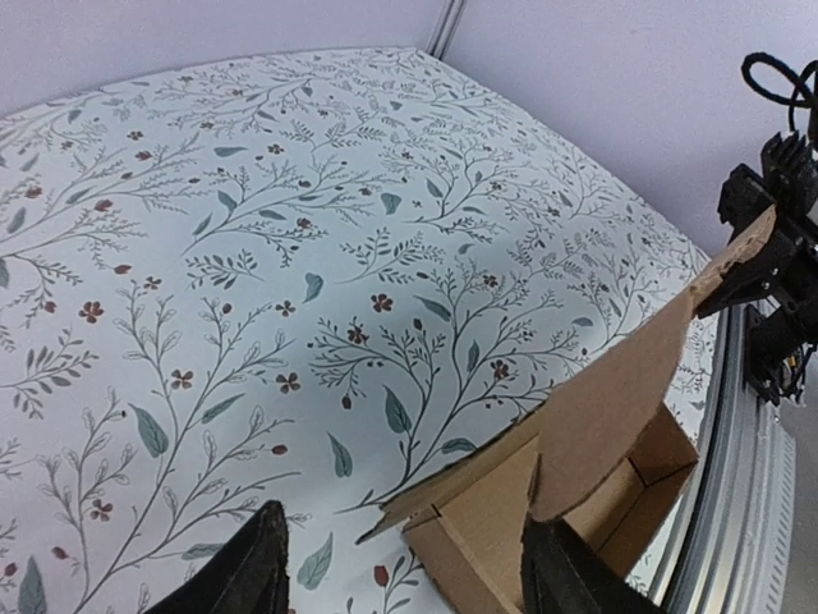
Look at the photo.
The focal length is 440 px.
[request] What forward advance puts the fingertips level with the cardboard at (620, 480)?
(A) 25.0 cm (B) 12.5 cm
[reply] B
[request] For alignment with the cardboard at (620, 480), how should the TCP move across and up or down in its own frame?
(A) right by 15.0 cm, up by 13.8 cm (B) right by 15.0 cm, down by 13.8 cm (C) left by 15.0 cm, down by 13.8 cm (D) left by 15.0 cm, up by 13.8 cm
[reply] B
